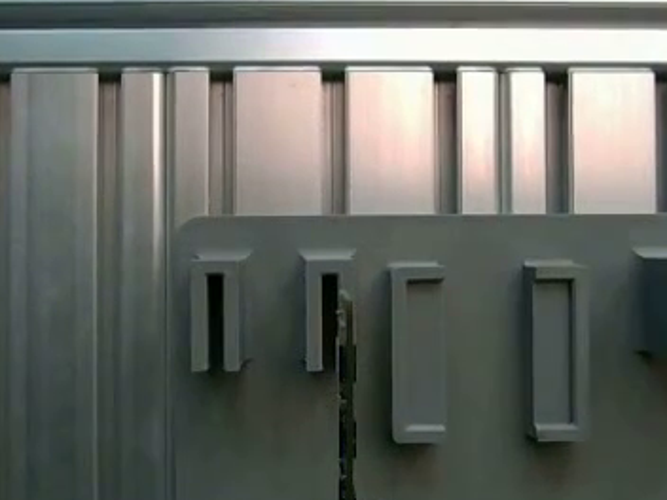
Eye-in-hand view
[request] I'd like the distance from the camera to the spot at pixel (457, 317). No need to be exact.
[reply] 26 centimetres
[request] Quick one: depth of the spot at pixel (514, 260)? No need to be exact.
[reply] 26 centimetres
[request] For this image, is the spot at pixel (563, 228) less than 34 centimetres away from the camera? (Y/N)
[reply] Y
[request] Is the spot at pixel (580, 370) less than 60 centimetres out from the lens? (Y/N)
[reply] Y
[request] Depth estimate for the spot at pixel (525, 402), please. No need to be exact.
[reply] 26 centimetres
